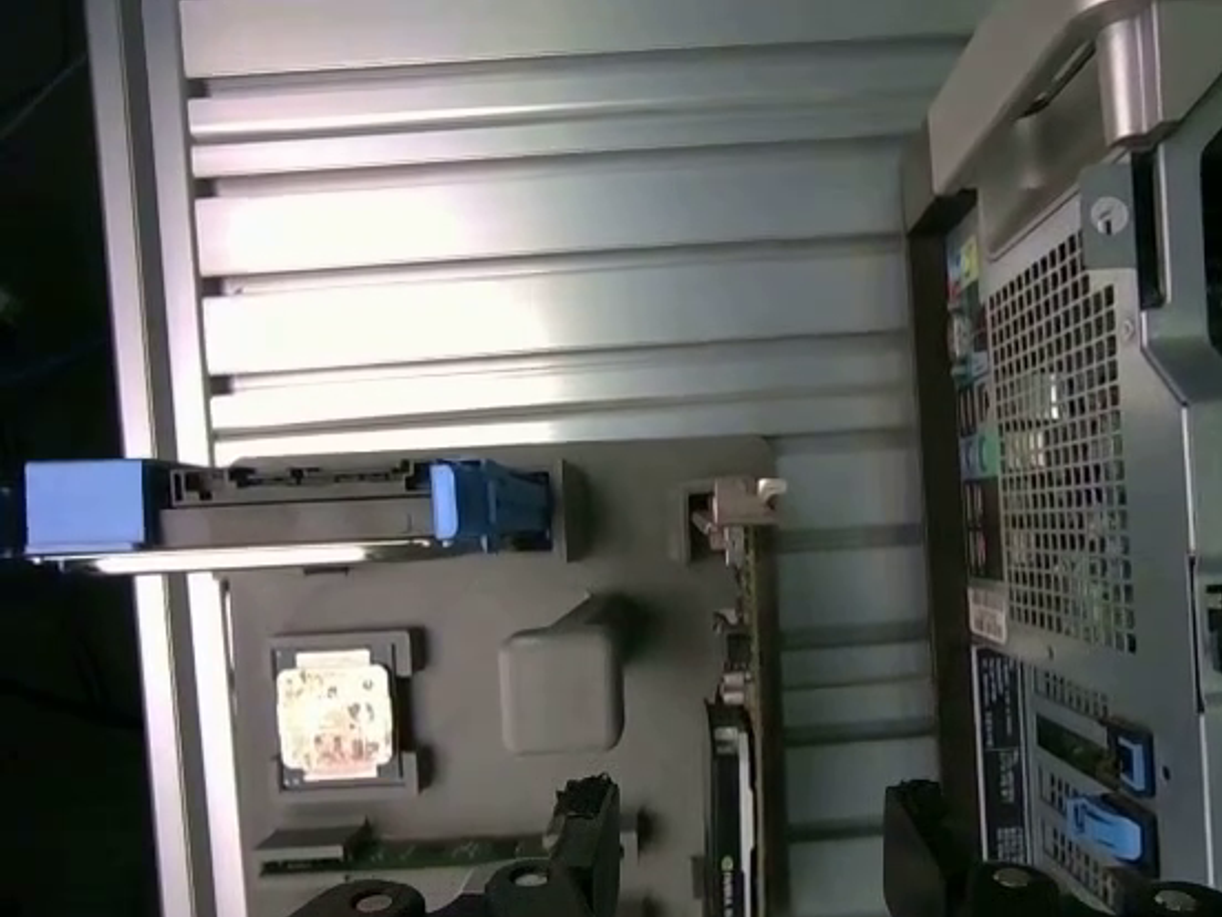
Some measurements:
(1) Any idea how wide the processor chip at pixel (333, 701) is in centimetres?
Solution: 4.4 cm
